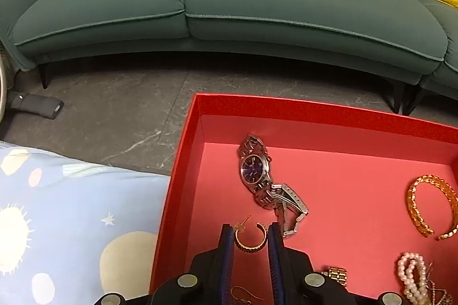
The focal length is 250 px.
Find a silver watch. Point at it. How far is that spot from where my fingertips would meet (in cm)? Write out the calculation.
Where the fingertips would meet: at (252, 236), depth ≈ 13.1 cm
Silver watch: at (270, 195), depth ≈ 15.9 cm
Forward = object depth − fingertip depth = 15.9 − 13.1 = 2.8 cm
Right of the fingertips ≈ 1.2 cm
Down from the fingertips ≈ -1.9 cm
Total distance = √(forward² + right² + down²) = √(2.8² + 1.2² + (-1.9)²) = 3.6 cm
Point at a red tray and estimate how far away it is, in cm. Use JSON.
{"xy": [351, 163], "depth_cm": 18.4}
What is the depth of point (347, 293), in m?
0.067
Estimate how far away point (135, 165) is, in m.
0.622
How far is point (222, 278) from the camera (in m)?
0.081
